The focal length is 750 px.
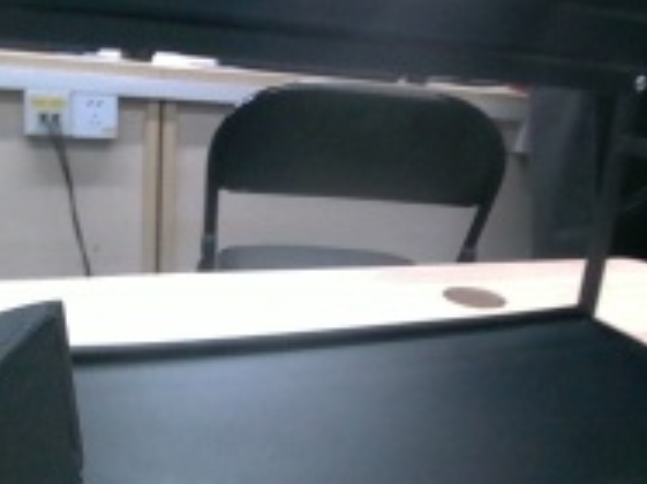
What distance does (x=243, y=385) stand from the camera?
0.395 m

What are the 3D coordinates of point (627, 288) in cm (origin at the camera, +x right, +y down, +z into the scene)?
(27.7, 4.3, 66.9)

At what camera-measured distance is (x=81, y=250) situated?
1592 mm

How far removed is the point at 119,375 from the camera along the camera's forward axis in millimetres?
396

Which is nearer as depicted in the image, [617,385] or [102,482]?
[102,482]

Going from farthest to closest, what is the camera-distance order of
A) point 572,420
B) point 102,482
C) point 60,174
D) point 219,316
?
point 60,174 → point 219,316 → point 572,420 → point 102,482

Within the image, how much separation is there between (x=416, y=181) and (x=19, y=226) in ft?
2.737

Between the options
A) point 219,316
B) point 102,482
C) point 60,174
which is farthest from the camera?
point 60,174

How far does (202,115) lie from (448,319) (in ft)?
3.969

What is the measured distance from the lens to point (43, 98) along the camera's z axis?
1484 mm

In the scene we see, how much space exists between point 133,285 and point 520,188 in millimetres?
1505

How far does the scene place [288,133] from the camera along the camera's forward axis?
1.096 metres

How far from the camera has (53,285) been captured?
546mm

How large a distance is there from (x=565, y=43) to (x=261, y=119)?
2.311 feet

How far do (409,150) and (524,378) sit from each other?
0.745 m

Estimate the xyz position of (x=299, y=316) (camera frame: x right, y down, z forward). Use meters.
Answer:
(-0.016, 0.051, 0.517)

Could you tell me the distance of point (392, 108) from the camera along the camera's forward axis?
3.659 ft

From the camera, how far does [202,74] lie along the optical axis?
159.0cm

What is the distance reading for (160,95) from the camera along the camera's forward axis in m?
1.565

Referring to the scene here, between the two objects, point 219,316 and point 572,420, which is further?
point 219,316

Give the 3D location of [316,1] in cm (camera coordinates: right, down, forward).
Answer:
(-0.3, -11.2, 35.7)

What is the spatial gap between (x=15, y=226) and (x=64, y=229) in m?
0.091

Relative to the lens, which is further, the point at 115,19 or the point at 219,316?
the point at 219,316
